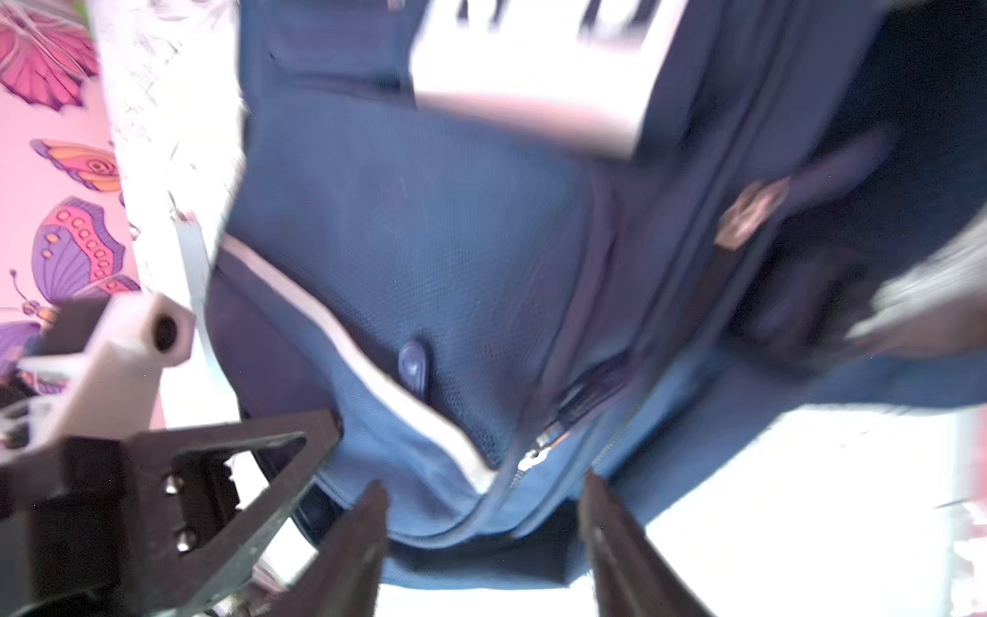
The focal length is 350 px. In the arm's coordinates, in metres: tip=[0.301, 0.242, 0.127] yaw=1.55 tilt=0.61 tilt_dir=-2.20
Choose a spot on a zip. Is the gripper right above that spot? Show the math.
Zip: at (533, 459)
Going straight down, the gripper lands at: (522, 456)
Error right in the picture ≈ 0.003 m
Error up in the picture ≈ -0.002 m
Picture right, in the arm's axes = (cos(yaw), sin(yaw)) = (cos(1.55), sin(1.55)) = (0.021, 1.000)
Picture up, in the arm's axes = (-sin(yaw), cos(yaw)) = (-1.000, 0.021)
Move = error right × picture right + error up × picture up = 0.003 × (0.021, 1.000) + (-0.002) × (-1.000, 0.021) = (0.002, 0.003) m
New position = tip + move = (0.301, 0.242) + (0.002, 0.003) = (0.303, 0.245) m
Distance to move = √(0.002² + 0.003²) = 0.004 m
Lined up (within 0.02 m)? 0.004 < 0.02, so yes
